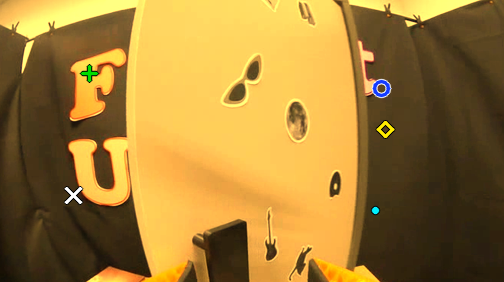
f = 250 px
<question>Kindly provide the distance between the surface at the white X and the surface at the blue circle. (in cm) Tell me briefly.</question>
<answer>About 134.2 centimeters.</answer>
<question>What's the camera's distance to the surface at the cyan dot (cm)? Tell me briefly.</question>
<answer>About 87.4 centimeters.</answer>
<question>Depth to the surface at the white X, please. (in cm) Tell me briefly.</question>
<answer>It's about 80.6 centimeters away.</answer>
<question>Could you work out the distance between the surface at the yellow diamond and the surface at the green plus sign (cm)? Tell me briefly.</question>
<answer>They're about 121.3 centimeters apart.</answer>
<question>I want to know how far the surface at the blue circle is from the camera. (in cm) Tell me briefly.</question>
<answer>Looks like 89.2 centimeters.</answer>
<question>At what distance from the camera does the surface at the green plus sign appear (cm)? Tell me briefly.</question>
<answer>Maybe 82.6 centimeters.</answer>
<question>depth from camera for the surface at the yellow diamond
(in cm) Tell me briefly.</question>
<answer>Roughly 88.6 centimeters from the viewpoint.</answer>
